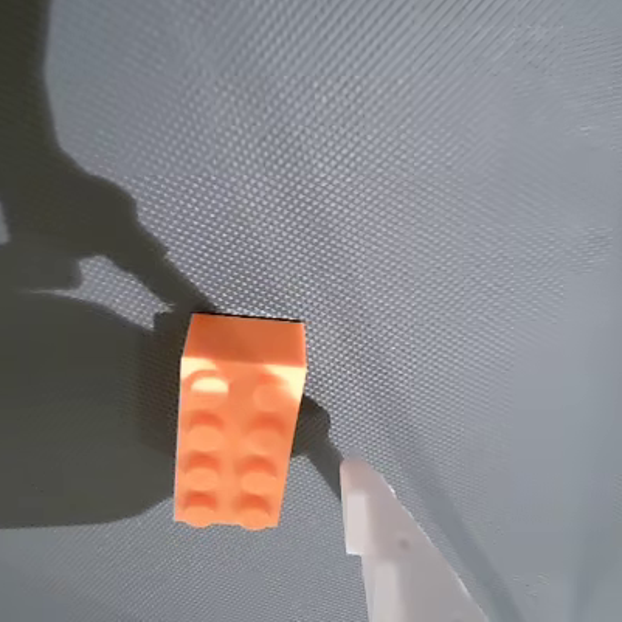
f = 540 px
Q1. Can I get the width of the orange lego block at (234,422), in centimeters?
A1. 2.0

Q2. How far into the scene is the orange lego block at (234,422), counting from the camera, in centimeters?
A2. 9.2

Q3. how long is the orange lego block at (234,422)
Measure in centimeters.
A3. 4.0

